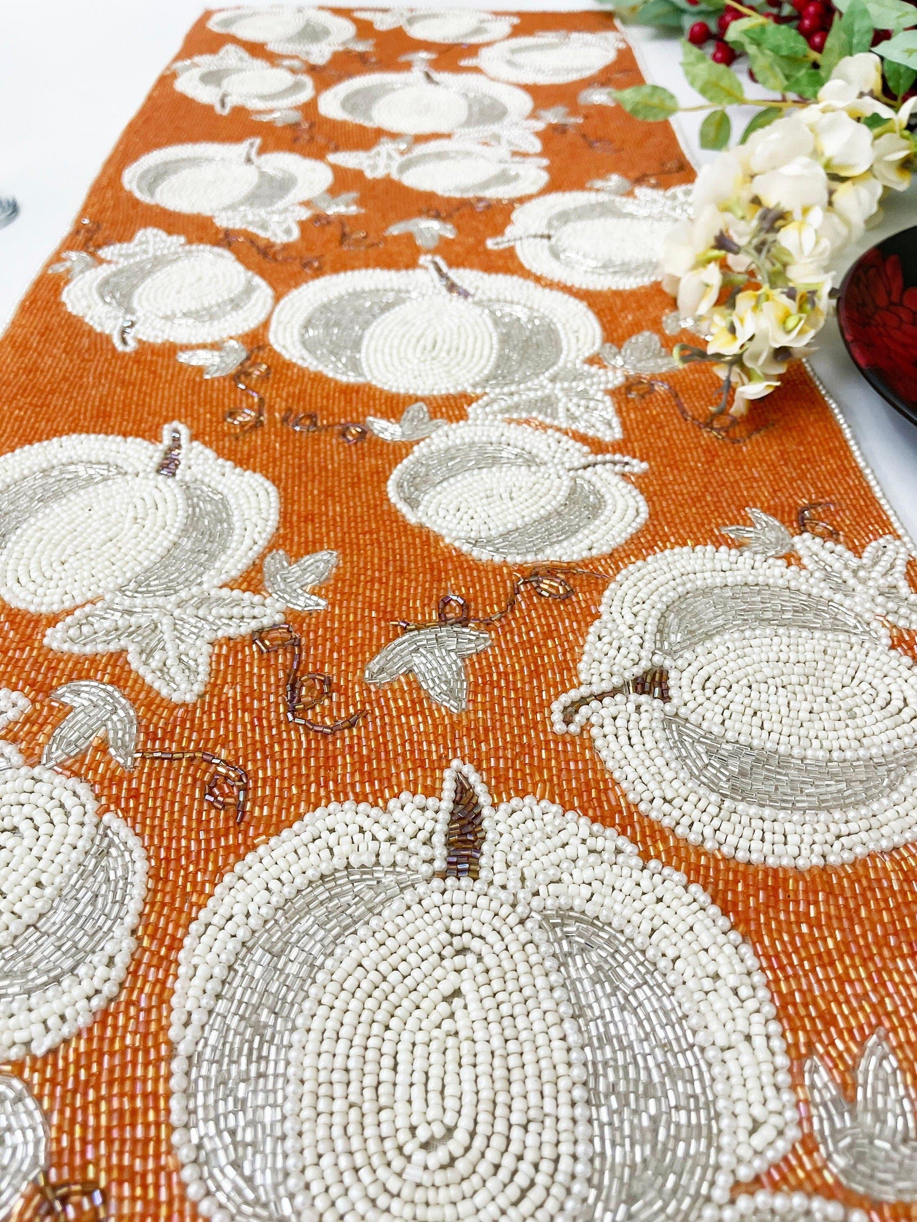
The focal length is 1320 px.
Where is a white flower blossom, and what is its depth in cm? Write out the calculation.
Position in the image: (793, 186)
Edge pixels: (752, 190), (827, 182)
Span in pixels = √((827 − 752)² + (190 − 182)²) = 75 px
True span ≈ 3.8 cm
Depth = focal length × true span / span in pixels = 1320 × 3.8 / 75 = 66.9 cm
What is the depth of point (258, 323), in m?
0.785
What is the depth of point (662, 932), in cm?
50.5
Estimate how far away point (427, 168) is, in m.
0.959
